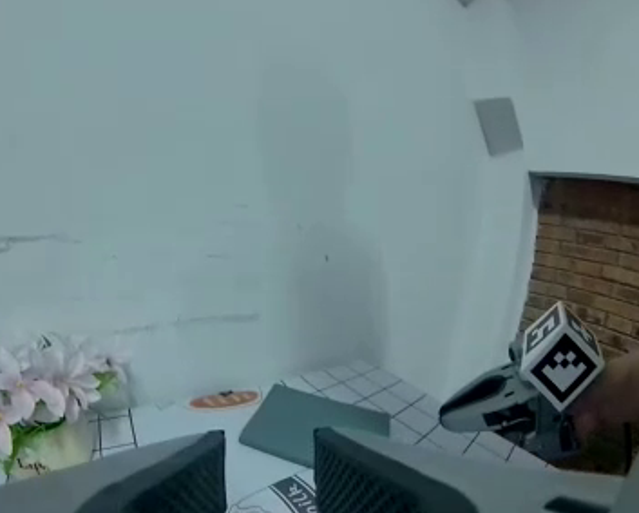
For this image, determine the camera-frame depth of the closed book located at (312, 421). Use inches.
Maybe 15.8 inches.
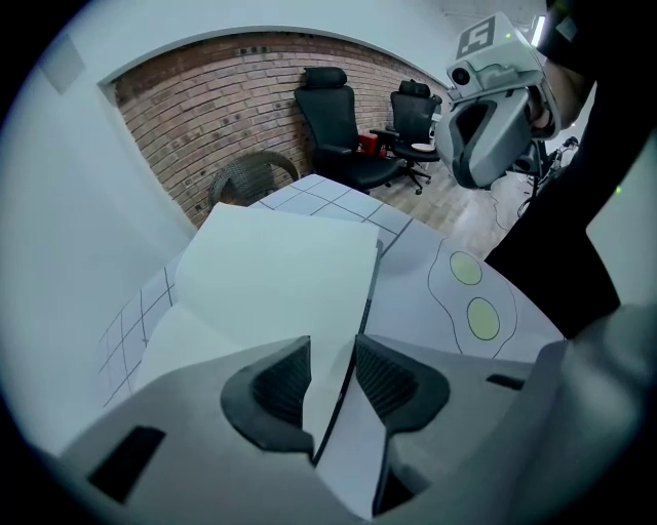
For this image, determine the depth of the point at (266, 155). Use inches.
Maybe 33.2 inches.
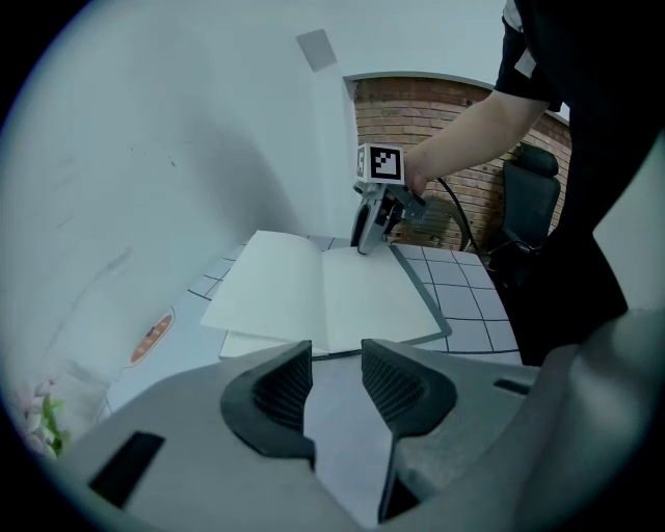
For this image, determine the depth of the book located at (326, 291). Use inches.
Maybe 9.7 inches.
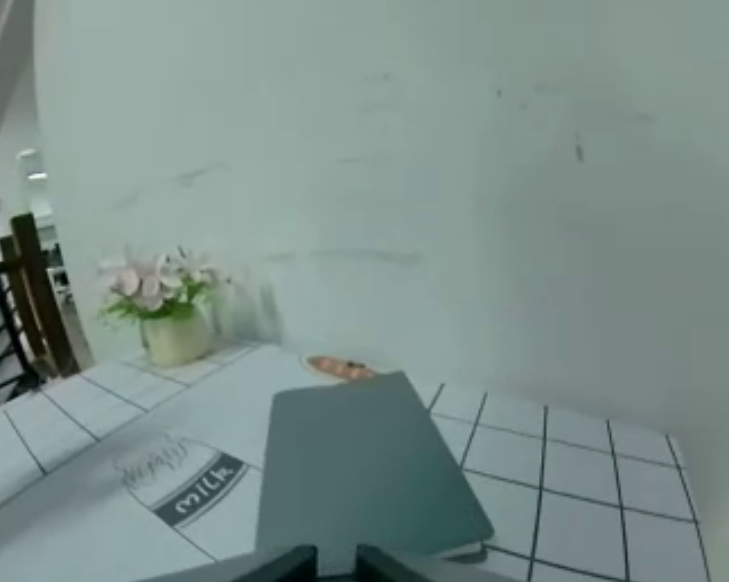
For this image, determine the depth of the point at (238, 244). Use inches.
Maybe 22.2 inches.
